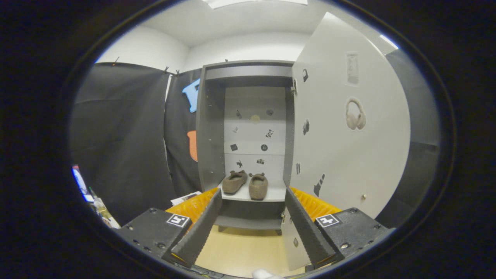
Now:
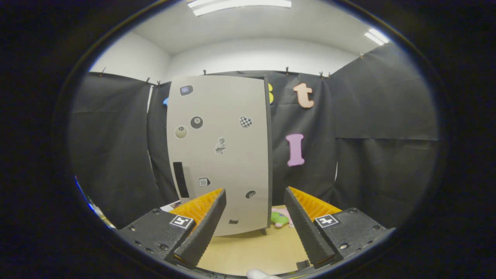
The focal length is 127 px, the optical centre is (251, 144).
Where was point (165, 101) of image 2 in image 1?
[184, 90]
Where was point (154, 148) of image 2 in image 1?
[170, 137]
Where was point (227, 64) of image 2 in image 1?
[250, 55]
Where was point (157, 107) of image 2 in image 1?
[176, 96]
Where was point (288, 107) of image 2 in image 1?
hidden
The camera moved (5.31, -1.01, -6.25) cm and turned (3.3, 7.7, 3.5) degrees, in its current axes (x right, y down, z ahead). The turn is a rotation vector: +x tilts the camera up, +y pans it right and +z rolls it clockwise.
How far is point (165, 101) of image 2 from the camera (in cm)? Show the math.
Match in image 1: (184, 90)
Lens distortion: too large to triangulate
Depth by eye ≈ 115.3 cm
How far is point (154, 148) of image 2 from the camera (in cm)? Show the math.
Match in image 1: (170, 137)
Lens distortion: too large to triangulate
Depth by eye ≈ 109.7 cm
